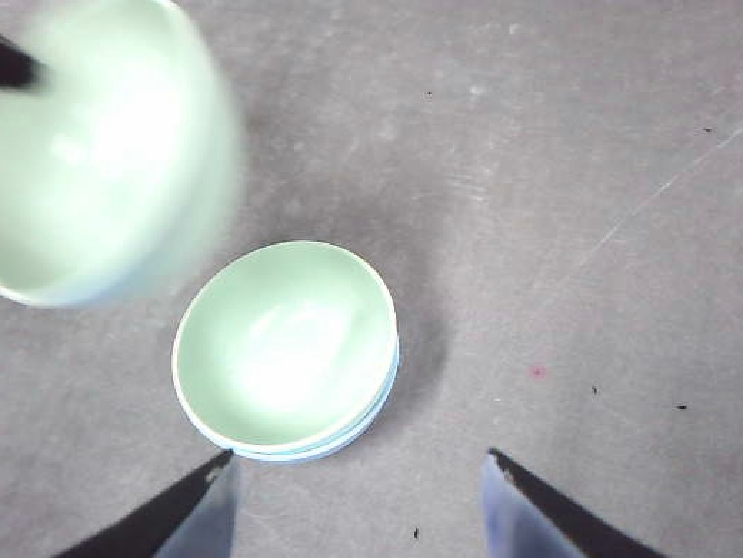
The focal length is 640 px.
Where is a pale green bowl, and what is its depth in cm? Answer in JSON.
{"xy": [286, 339], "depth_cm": 43.8}
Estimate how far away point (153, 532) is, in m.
0.092
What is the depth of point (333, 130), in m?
0.536
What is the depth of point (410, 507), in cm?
38.8
